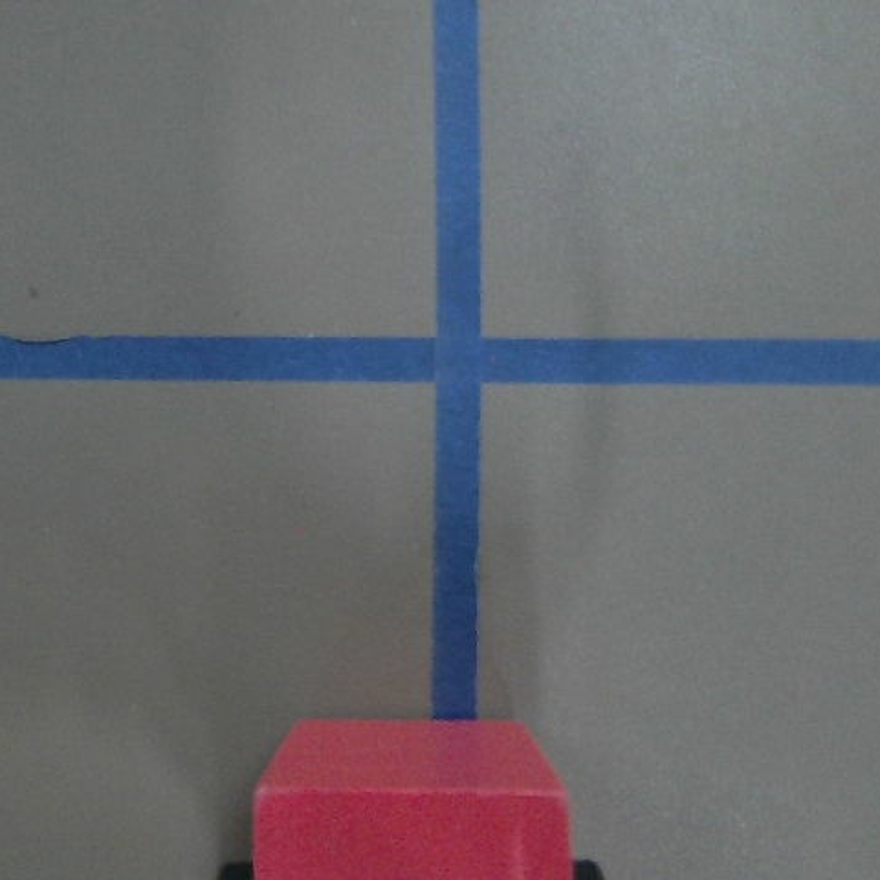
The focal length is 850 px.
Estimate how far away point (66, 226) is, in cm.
19.6
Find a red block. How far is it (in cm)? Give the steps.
Position in the image: (358, 798)
Edge pixels: (255, 800), (565, 800)
Apparent size = 565 − 255 = 310 px
True size ≈ 4.9 cm
Depth = focal length × true size ÷ apparent size = 850 × 4.9 ÷ 310 = 13.4 cm
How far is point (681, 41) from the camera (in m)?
0.189
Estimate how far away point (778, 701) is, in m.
0.183
